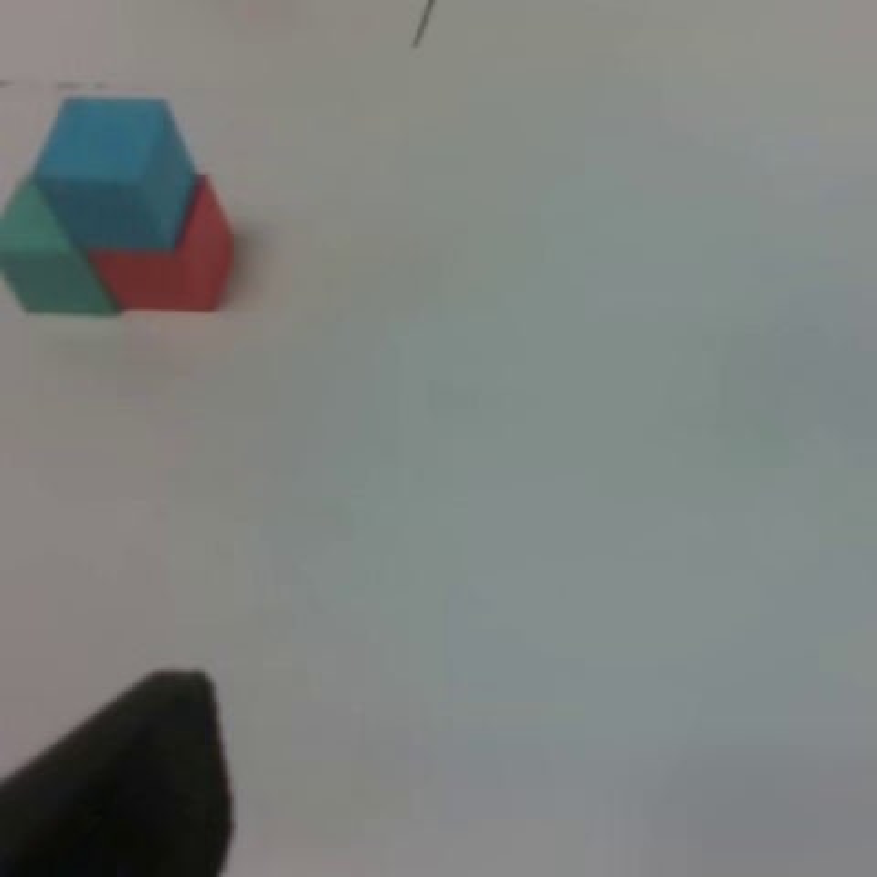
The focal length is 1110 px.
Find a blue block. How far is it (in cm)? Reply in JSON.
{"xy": [116, 172], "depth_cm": 41.7}
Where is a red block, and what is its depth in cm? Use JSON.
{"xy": [185, 278], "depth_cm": 45.3}
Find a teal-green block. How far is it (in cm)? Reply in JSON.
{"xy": [50, 274], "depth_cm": 45.1}
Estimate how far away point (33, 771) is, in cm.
9.0
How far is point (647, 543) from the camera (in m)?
0.401
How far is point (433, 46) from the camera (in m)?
0.579
